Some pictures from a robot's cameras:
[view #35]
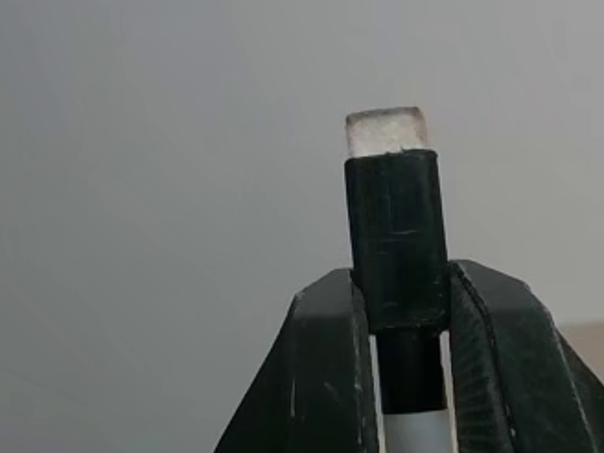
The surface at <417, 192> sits 98 mm from the camera.
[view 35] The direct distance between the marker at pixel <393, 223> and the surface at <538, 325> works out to 28 mm.
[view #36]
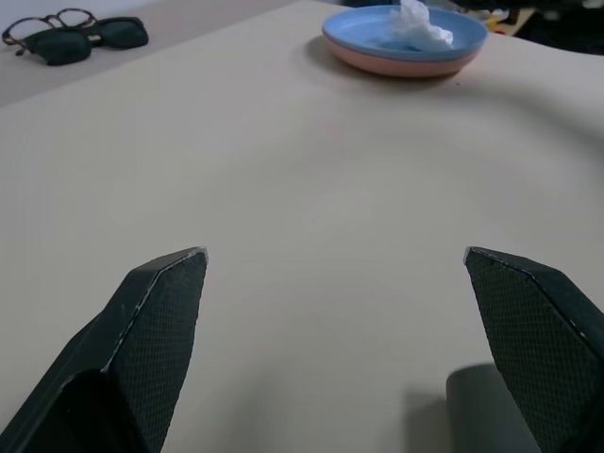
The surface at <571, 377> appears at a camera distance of 62 mm.
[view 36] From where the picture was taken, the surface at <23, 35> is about 507 mm away.
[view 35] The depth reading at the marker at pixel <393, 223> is 98 mm.
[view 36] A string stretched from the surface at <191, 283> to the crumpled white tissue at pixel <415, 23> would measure 441 mm.
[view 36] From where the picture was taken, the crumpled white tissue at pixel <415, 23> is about 419 mm away.
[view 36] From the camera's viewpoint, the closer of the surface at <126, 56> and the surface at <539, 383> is the surface at <539, 383>.
